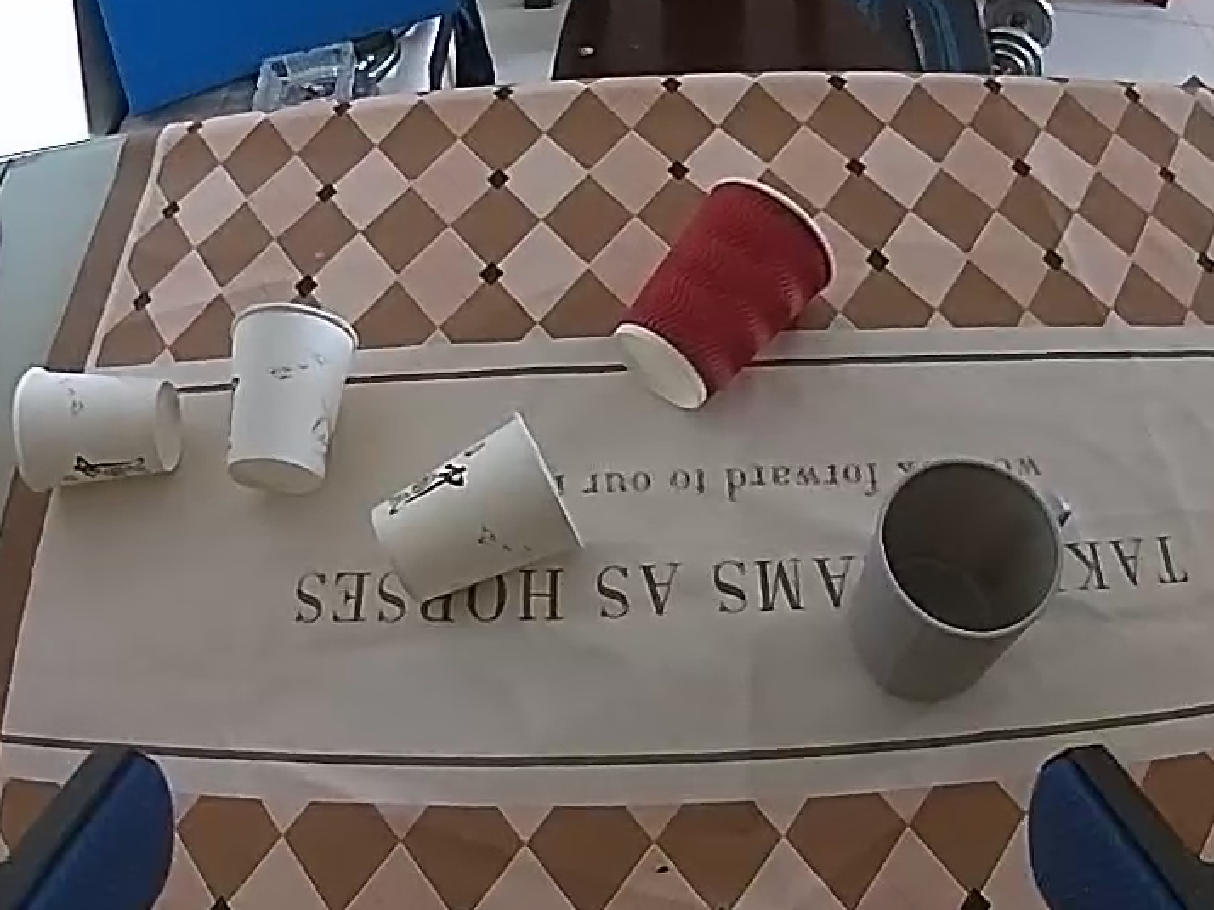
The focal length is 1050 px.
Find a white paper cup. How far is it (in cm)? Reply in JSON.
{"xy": [476, 507], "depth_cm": 49.4}
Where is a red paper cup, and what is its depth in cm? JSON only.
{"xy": [733, 291], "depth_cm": 54.7}
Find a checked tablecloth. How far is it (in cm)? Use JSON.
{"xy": [587, 876], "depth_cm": 45.8}
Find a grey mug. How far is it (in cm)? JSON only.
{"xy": [954, 577], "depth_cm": 48.4}
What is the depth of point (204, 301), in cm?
65.3
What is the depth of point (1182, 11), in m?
1.893
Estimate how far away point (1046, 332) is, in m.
0.599
